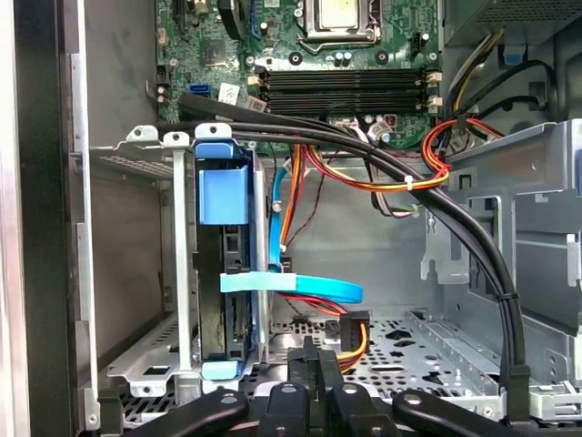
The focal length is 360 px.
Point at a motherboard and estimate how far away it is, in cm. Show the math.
Position in the image: (338, 61)
Opposite edges: (157, 74), (438, 74)
Apparent size = 438 - 157 = 281 px
Actual size: about 23.5 cm
Distance from the camera = focal length * actual size / apparent size = 360 * 23.5 / 281 = 30.1 cm
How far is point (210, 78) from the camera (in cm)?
31.1
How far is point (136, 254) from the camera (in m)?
0.267
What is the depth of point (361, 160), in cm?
32.6
